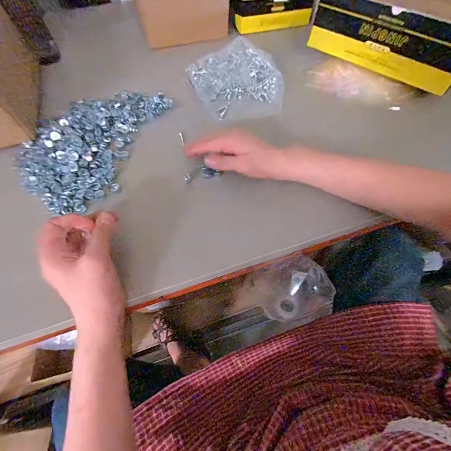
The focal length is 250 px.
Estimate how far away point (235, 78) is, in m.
0.501
